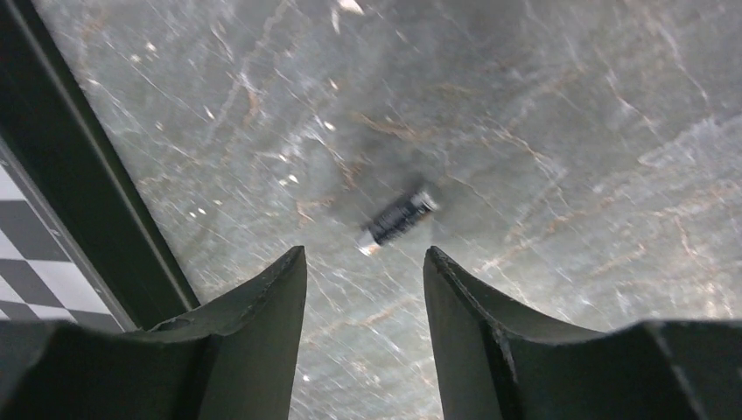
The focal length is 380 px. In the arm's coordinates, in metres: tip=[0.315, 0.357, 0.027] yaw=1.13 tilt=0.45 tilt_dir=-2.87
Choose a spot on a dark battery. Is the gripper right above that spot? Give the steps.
Dark battery: pixel (416, 205)
Where the gripper would land: (377, 230)
Offset right in the image ≈ 0.016 m
Offset up in the image ≈ 0.015 m
Image right, in the arm's axes = (cos(yaw), sin(yaw)) = (cos(1.13), sin(1.13)) = (0.427, 0.904)
Image up, in the arm's axes = (-sin(yaw), cos(yaw)) = (-0.904, 0.427)
Move = offset right * image right + offset up * image up = 0.016 * (0.427, 0.904) + 0.015 * (-0.904, 0.427) = (-0.007, 0.021) m
Goal = tip + move = (0.315, 0.357) + (-0.007, 0.021) = (0.308, 0.378) m
Length of the move = sqrt((-0.007)^2 + 0.021^2) = 0.022 m
Lined up (within 0.02 m)? 0.022 >= 0.02, so no
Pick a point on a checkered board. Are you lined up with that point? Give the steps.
Checkered board: pixel (47, 290)
Where the gripper would land: (377, 230)
Offset right in the image ≈ -0.177 m
Offset up in the image ≈ -0.053 m
Image right, in the arm's axes = (cos(yaw), sin(yaw)) = (cos(1.13), sin(1.13)) = (0.427, 0.904)
Image up, in the arm's axes = (-sin(yaw), cos(yaw)) = (-0.904, 0.427)
Move = offset right * image right + offset up * image up = -0.177 * (0.427, 0.904) + (-0.053) * (-0.904, 0.427) = (-0.028, -0.183) m
Goal = tip + move = (0.315, 0.357) + (-0.028, -0.183) = (0.287, 0.174) m
Length of the move = sqrt((-0.028)^2 + (-0.183)^2) = 0.185 m
Lined up (within 0.02 m)? 0.185 >= 0.02, so no
